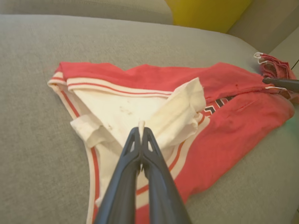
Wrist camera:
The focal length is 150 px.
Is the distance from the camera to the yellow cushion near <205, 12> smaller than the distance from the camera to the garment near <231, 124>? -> no
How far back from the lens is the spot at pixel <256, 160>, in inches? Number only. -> 9.2
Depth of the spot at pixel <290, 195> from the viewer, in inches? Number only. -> 9.7
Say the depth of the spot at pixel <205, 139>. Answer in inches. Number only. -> 7.4
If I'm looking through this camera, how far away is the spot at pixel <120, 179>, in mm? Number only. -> 63
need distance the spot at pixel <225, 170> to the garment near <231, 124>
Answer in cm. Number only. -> 6.8
